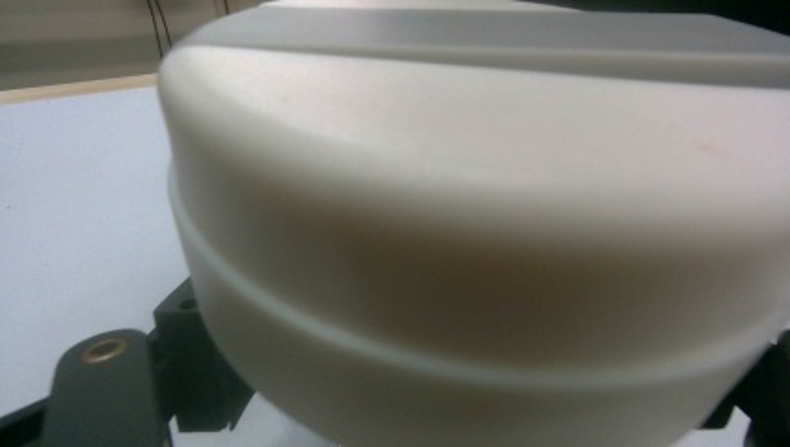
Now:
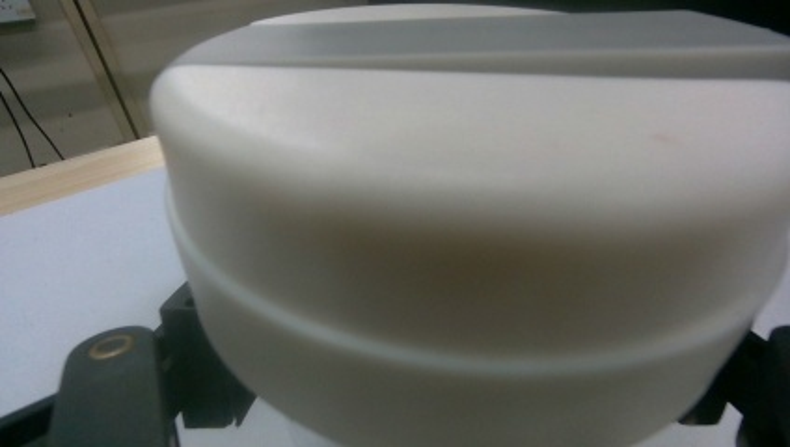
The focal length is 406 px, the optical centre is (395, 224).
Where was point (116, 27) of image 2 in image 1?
out of view
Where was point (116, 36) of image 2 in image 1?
out of view
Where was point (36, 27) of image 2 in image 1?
out of view
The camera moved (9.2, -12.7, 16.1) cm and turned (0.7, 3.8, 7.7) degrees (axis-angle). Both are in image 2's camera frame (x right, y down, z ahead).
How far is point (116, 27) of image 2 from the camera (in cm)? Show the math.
Same point in image 1: out of view, so can't triangulate
Depth ≈ 108.1 cm
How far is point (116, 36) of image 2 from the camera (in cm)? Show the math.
Same point in image 1: out of view, so can't triangulate
Depth ≈ 109.1 cm
